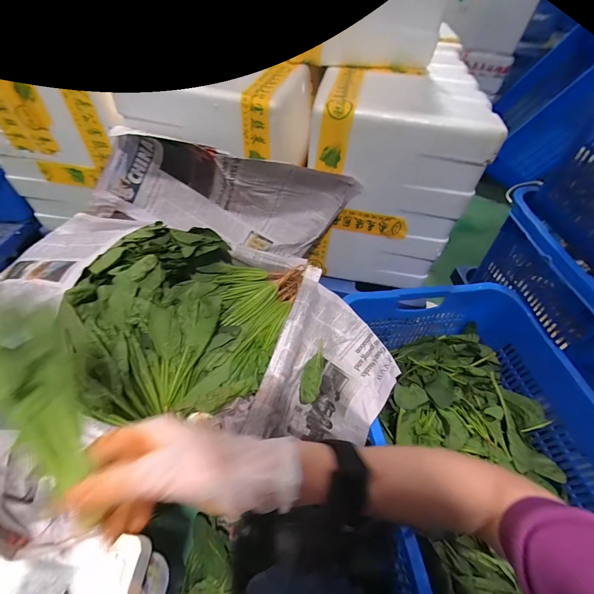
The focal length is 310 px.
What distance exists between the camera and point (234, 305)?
62.3 cm

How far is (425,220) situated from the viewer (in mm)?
699

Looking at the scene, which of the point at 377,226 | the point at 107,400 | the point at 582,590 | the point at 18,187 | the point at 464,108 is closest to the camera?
the point at 582,590

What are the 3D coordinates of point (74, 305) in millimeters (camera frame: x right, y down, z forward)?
(-352, 14, 486)

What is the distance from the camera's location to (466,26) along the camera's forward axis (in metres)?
1.31

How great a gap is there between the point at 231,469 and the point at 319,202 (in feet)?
1.96

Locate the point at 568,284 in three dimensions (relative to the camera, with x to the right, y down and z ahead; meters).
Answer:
(0.502, -0.022, 0.568)

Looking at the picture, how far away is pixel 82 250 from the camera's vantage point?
1.876ft

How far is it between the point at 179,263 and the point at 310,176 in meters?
0.32

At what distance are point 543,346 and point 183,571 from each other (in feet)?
2.73

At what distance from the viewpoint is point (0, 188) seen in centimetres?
85.1

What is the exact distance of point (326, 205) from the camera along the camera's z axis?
0.70 m

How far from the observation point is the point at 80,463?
0.703 ft

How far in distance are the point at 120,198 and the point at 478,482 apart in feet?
2.75

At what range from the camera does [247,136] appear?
2.013 ft

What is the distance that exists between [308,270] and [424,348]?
0.39m

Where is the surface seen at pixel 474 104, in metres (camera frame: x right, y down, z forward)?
(0.349, -0.378, 0.605)

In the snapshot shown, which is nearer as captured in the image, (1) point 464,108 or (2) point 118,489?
(2) point 118,489

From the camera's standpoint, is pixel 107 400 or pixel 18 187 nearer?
pixel 107 400

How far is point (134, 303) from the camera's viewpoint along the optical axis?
48.9 centimetres

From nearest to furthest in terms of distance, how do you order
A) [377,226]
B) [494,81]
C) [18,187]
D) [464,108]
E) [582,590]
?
[582,590] < [464,108] < [377,226] < [18,187] < [494,81]

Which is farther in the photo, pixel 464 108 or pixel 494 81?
pixel 494 81

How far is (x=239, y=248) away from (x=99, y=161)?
1.335 feet
